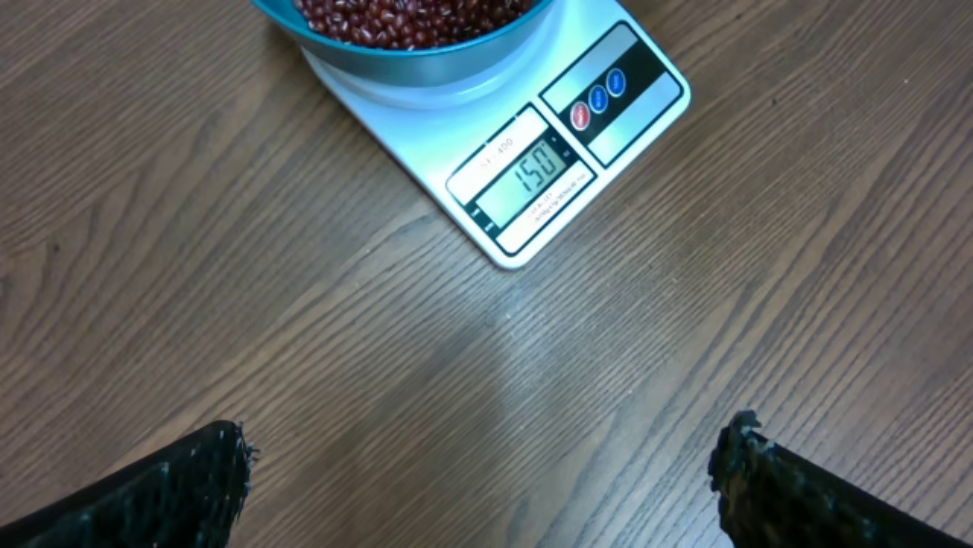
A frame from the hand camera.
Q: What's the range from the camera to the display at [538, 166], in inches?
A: 11 inches.
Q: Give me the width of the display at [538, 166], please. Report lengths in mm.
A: 21 millimeters.
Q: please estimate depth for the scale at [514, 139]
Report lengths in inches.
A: 11 inches.
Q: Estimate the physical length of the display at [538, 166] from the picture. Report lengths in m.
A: 0.05 meters.
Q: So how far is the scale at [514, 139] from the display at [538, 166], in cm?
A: 2 centimeters.
